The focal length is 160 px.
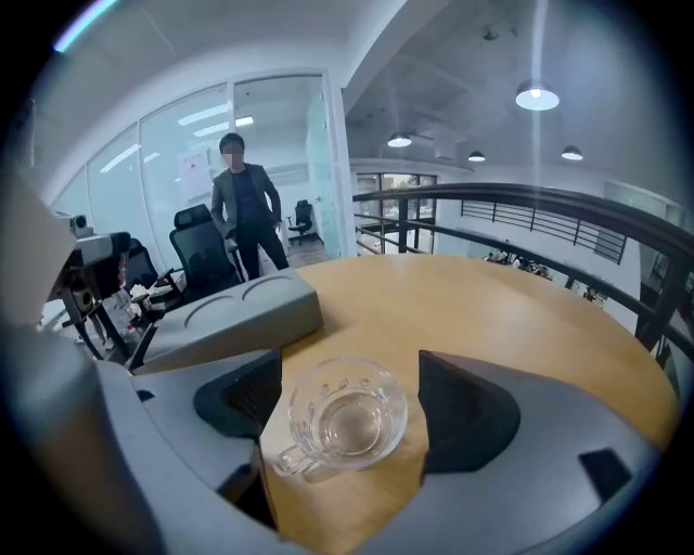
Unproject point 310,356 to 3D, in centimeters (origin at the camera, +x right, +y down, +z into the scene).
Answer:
(-5.0, 10.7, 19.9)

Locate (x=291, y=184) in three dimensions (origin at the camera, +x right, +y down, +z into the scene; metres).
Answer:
(-1.405, -2.198, 3.598)

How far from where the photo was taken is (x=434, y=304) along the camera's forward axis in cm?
26.6

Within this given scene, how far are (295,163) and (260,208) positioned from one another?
306.5cm

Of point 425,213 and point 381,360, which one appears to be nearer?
point 381,360

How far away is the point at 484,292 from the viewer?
0.889 feet

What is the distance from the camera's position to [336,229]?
173.3 cm

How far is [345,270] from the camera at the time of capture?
0.43 meters

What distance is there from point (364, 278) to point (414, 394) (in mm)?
268

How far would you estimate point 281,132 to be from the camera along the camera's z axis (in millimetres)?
2894

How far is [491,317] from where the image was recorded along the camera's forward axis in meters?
0.21

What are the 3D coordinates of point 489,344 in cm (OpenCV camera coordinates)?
(18.9, 9.4, 17.0)

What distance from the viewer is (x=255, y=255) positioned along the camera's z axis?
1.37m

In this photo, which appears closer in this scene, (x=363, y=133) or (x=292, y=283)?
(x=292, y=283)

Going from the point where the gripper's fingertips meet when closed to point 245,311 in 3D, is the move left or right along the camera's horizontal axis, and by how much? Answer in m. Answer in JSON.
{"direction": "left", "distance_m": 0.123}

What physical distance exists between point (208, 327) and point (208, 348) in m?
0.03

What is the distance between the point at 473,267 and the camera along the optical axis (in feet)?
1.22

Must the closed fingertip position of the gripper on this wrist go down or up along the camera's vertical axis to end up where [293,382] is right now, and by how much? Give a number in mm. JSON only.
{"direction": "down", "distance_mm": 73}

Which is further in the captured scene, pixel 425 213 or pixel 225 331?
pixel 425 213

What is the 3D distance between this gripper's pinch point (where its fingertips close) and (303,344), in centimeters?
13.3

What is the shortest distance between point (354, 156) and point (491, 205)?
453.7 centimetres

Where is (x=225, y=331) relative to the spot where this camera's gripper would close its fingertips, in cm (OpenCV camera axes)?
(-13.7, 1.3, 5.3)

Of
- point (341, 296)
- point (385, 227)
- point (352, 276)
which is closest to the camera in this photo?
point (341, 296)

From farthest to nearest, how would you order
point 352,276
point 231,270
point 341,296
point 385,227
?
point 385,227 → point 231,270 → point 352,276 → point 341,296

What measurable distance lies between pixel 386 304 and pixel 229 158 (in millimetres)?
1527

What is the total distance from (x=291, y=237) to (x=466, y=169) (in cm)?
603.3

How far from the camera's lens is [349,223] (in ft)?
5.47
